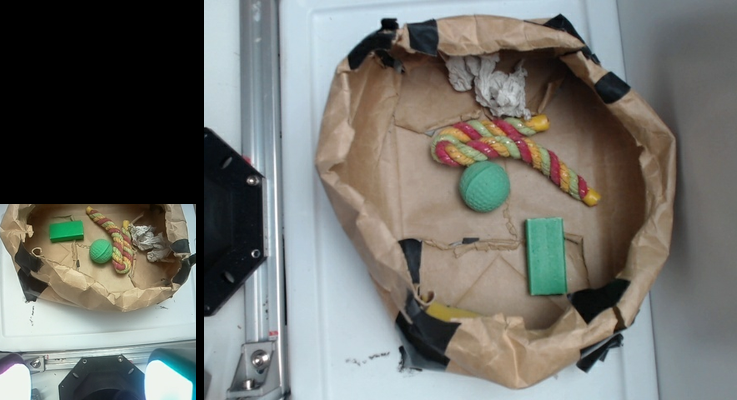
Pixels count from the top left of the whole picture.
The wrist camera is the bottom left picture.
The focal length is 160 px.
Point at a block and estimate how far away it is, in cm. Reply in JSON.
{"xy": [66, 231], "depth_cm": 28.8}
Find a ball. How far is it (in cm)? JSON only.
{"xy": [101, 251], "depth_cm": 26.4}
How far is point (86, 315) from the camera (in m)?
0.289
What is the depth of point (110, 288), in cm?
29.1
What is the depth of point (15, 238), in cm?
18.7
